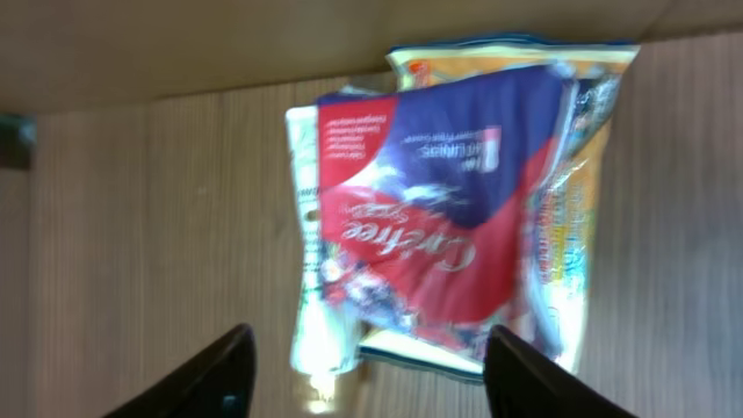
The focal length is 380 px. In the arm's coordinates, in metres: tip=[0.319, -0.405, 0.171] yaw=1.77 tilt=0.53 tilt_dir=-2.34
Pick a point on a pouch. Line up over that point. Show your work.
Pouch: pixel (447, 232)
Spot straight below the gripper: (432, 275)
Error right in the picture ≈ 0.008 m
Error up in the picture ≈ 0.023 m
Picture right, in the arm's axes = (cos(yaw), sin(yaw)) = (cos(1.77), sin(1.77)) = (-0.198, 0.980)
Picture up, in the arm's axes = (-sin(yaw), cos(yaw)) = (-0.980, -0.198)
Move = error right × picture right + error up × picture up = 0.008 × (-0.198, 0.980) + 0.023 × (-0.980, -0.198) = (-0.024, 0.003) m
Target = tip + move = (0.319, -0.405) + (-0.024, 0.003) = (0.295, -0.402) m
Length of the move = √((-0.024)² + 0.003²) = 0.024 m
Lined up already (within 0.02 m)? 0.024 ≥ 0.02, so no
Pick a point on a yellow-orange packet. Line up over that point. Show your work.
Yellow-orange packet: pixel (570, 232)
Spot straight below the gripper: (432, 275)
Error right in the picture ≈ 0.072 m
Error up in the picture ≈ 0.021 m
Picture right, in the arm's axes = (cos(yaw), sin(yaw)) = (cos(1.77), sin(1.77)) = (-0.198, 0.980)
Picture up, in the arm's axes = (-sin(yaw), cos(yaw)) = (-0.980, -0.198)
Move = error right × picture right + error up × picture up = 0.072 × (-0.198, 0.980) + 0.021 × (-0.980, -0.198) = (-0.035, 0.066) m
Target = tip + move = (0.319, -0.405) + (-0.035, 0.066) = (0.284, -0.339) m
Length of the move = √((-0.035)² + 0.066²) = 0.075 m
Lined up already (within 0.02 m)? 0.075 ≥ 0.02, so no
